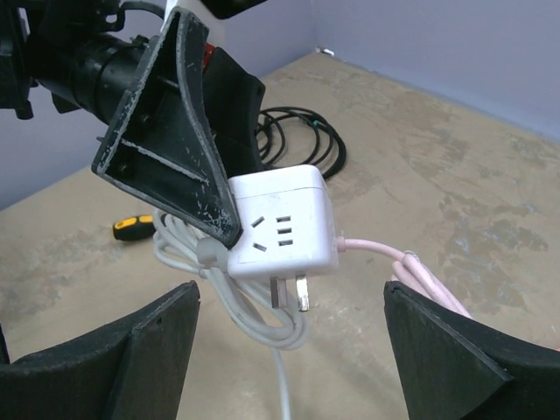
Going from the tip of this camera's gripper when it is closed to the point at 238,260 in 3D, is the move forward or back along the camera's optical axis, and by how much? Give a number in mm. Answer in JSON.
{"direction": "forward", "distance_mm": 54}

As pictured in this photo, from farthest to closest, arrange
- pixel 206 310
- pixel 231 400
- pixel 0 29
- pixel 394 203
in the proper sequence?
pixel 394 203, pixel 206 310, pixel 231 400, pixel 0 29

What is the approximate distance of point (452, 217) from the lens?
1.491 feet

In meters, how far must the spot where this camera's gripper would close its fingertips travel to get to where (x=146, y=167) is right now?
0.11

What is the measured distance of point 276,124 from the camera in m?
0.63

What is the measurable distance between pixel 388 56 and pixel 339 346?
1.896 ft

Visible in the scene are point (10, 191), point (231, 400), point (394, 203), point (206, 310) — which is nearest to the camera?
point (231, 400)

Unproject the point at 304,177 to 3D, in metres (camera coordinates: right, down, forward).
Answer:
(0.014, -0.018, 0.205)

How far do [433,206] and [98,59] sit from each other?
0.39 metres

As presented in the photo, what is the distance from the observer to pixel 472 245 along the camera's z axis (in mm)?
421

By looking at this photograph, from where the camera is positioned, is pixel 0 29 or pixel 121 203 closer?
pixel 0 29

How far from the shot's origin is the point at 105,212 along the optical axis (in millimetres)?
572

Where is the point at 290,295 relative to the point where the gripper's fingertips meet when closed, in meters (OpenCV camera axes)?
(0.002, 0.026, 0.092)

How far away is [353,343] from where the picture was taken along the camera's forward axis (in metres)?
0.37

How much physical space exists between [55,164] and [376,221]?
542mm

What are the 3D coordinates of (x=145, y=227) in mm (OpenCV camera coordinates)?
(-174, 22, 500)

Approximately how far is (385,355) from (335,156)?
0.31 meters

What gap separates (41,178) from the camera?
2.153 feet

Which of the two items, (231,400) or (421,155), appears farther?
(421,155)

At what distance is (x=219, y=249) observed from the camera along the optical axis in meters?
0.22

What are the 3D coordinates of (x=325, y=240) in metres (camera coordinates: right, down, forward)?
(0.024, 0.016, 0.199)

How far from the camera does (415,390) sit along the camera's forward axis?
108mm

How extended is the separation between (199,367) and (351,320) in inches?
6.25

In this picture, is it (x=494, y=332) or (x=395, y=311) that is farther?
(x=395, y=311)

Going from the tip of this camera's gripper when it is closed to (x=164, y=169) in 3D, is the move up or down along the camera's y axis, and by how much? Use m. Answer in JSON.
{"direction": "up", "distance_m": 0.050}

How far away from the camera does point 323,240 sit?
19.8cm

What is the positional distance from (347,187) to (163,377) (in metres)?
0.44
